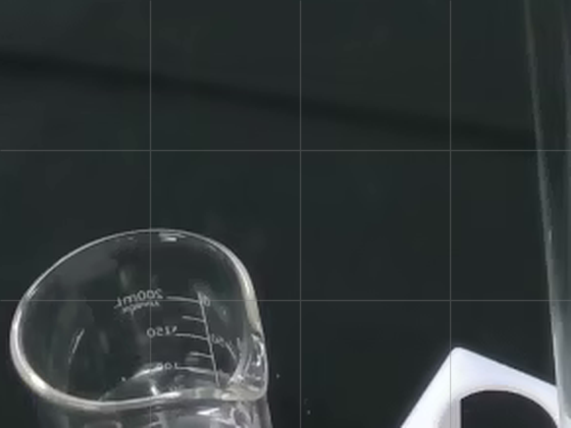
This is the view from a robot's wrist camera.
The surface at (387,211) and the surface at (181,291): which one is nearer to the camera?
the surface at (181,291)
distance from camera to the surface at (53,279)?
approximately 0.354 meters
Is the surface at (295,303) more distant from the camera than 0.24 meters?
yes
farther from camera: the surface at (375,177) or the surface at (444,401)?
the surface at (375,177)
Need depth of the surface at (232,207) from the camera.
approximately 0.514 meters
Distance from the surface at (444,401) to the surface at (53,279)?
approximately 0.119 meters
